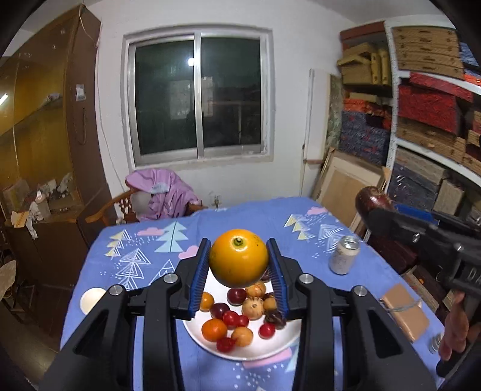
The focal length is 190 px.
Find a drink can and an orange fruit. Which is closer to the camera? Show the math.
Drink can: at (343, 256), depth ≈ 37.6 cm
Orange fruit: at (238, 262), depth ≈ 10.4 cm
Compare the depths: 10.4 < 37.6
Answer: orange fruit
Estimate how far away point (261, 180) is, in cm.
156.4
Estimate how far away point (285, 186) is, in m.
1.65
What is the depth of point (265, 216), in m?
0.65
